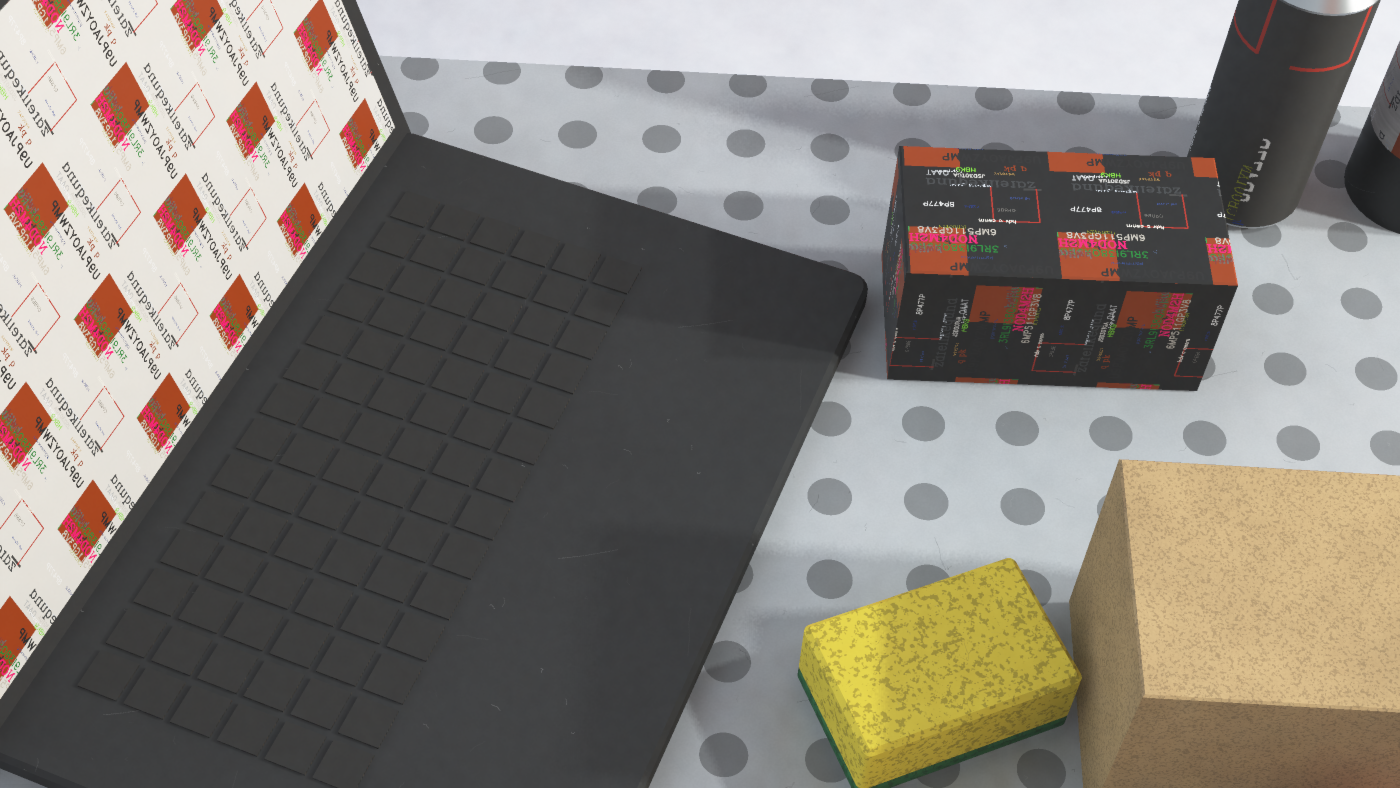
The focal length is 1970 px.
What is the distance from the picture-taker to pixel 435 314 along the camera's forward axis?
0.818 meters

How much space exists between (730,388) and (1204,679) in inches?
9.65

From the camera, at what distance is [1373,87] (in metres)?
1.964

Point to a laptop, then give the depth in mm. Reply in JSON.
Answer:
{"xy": [357, 423], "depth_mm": 784}

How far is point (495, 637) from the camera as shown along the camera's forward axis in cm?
72.9

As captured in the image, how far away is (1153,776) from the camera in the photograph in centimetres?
67.1

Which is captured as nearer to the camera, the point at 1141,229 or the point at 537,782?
the point at 537,782

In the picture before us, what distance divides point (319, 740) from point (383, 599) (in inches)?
2.42

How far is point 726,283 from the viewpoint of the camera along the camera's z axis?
83.5 cm

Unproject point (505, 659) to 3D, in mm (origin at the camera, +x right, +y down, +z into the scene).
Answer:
(-71, 97, 723)

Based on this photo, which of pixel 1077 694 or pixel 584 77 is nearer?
pixel 1077 694

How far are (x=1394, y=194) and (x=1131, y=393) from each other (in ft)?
0.524

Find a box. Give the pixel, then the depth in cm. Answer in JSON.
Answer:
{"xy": [1054, 268], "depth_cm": 77.0}

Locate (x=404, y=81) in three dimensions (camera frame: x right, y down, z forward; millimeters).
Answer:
(-138, -146, 918)

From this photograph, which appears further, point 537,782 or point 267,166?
point 267,166

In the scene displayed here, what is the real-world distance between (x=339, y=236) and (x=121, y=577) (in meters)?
0.183

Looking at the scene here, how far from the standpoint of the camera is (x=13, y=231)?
67.0 centimetres

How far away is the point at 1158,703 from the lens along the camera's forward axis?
63.0 cm

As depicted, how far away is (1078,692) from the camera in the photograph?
2.397 ft
